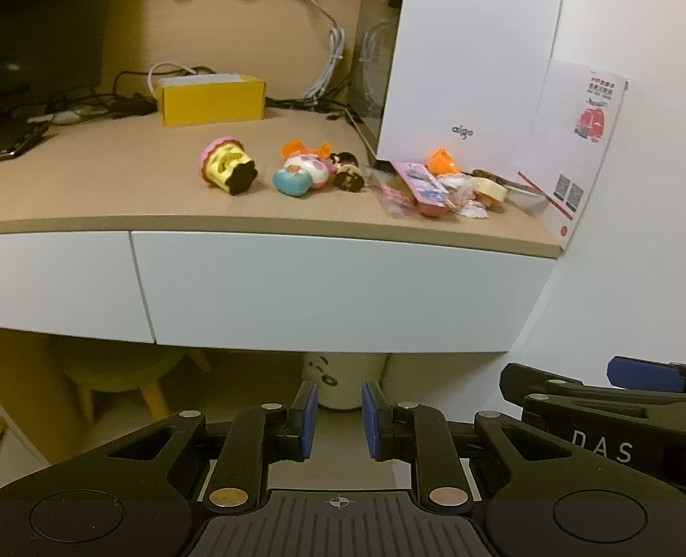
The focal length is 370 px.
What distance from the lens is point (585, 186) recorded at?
0.327 metres

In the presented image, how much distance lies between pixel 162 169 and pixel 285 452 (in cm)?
41.0

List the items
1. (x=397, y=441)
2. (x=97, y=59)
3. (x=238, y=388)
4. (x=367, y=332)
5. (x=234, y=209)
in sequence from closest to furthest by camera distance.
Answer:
1. (x=397, y=441)
2. (x=234, y=209)
3. (x=367, y=332)
4. (x=97, y=59)
5. (x=238, y=388)

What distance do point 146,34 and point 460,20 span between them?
676 millimetres

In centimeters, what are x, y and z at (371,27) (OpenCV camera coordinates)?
(4.5, -40.8, 50.0)

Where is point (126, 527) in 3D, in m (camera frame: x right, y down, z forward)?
(-0.037, 0.042, 0.044)

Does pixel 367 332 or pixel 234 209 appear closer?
pixel 234 209

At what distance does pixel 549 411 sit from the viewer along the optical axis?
0.113m

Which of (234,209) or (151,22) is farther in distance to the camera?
(151,22)

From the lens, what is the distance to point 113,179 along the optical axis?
1.202 ft

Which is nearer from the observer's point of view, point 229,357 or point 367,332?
point 367,332

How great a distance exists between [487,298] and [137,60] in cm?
84.6

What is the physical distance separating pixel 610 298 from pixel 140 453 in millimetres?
380

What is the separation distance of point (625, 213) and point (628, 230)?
1.6 centimetres

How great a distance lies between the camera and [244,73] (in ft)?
2.304

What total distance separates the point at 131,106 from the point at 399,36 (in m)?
0.597

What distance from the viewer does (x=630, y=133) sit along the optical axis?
9.89 inches

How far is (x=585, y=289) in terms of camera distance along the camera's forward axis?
1.088 ft

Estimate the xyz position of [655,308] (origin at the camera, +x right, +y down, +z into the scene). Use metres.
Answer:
(0.268, 0.021, 0.233)

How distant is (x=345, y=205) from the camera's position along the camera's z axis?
36.2 centimetres

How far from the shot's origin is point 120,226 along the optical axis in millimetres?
307

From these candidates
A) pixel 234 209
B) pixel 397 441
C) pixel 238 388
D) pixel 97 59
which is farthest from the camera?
pixel 238 388

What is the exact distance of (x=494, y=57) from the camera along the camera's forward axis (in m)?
0.362
